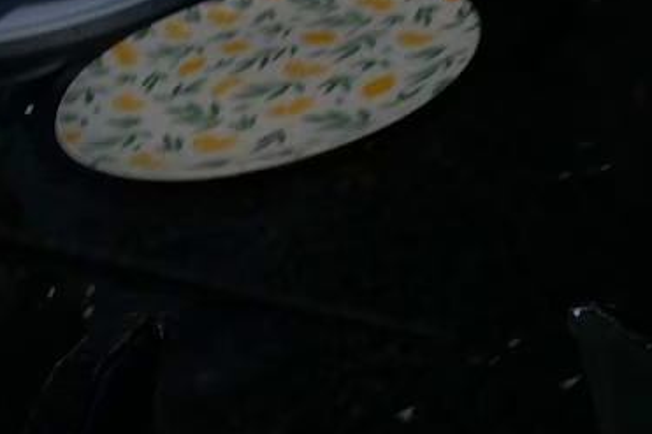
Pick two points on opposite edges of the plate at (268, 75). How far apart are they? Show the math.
Physical size ≈ 19.8 cm
Edges: (59, 138), (477, 13)
Size in the image = √((477 − 59)² + (138 − 13)²) = 436 px
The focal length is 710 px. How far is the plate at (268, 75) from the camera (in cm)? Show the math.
Distance = focal length × physical size / size in the image = 710 × 19.8 / 436 = 32.2 cm
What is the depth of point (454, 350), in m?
0.180
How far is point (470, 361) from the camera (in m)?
0.176
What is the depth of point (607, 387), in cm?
9.7
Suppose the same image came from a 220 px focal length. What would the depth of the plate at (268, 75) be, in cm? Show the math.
Distance = focal length × physical size / size in the image = 220 × 19.8 / 436 = 10.0 cm
